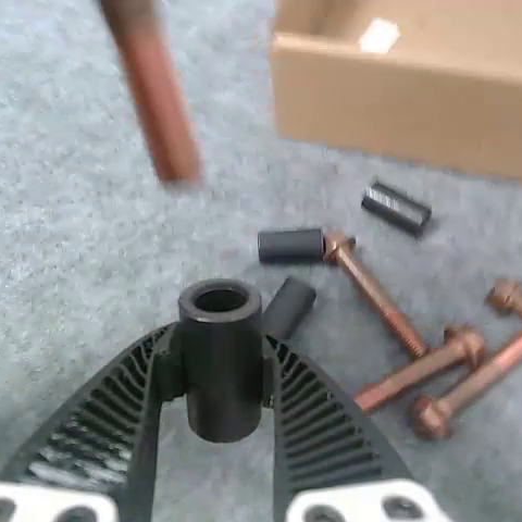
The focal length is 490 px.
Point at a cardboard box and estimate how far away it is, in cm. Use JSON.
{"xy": [477, 87], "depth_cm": 23.4}
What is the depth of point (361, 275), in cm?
24.9
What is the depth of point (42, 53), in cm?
38.2
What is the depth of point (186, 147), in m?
0.114
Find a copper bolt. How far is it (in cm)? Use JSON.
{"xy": [338, 245], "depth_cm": 25.4}
